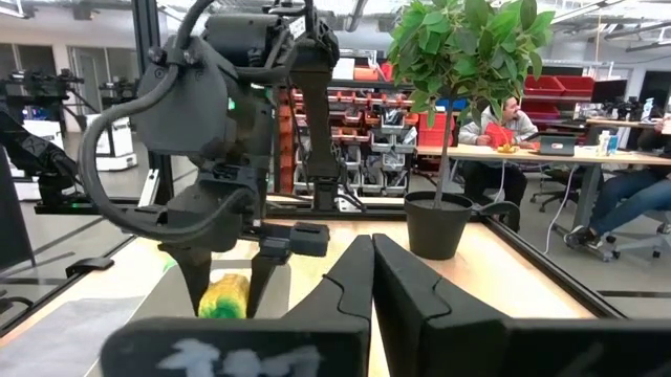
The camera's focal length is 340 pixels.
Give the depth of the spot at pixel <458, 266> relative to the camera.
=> 22.6 inches.
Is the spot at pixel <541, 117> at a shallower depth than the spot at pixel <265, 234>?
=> No.
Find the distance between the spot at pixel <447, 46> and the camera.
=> 17.7 inches.
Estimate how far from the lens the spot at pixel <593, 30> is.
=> 180.1 inches.
